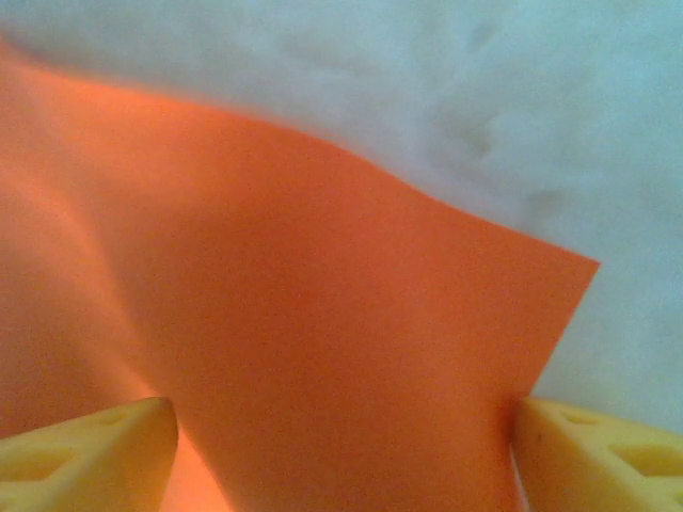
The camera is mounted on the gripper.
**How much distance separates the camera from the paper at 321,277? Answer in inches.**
Roughly 3.8 in from the viewpoint.

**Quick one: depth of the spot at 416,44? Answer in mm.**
Around 83 mm.

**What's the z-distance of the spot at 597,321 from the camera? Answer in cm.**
It's about 8.6 cm away.

